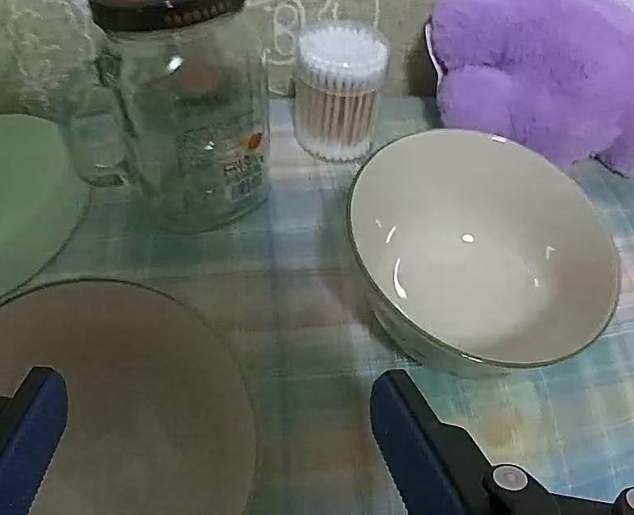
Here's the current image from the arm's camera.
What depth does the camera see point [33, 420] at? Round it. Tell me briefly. Roughly 8 centimetres from the viewpoint.
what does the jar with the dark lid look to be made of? Its body looks like clear glass.
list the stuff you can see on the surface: A glass jar with a handle, a tub of cotton swabs, a pale bowl, a fuzzy purple item, a green round item and a large beige round item.
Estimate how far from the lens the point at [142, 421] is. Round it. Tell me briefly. Around 17 centimetres.
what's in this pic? A gripper's two dark jaws reach over a plaid-covered surface holding some household items and dishes.
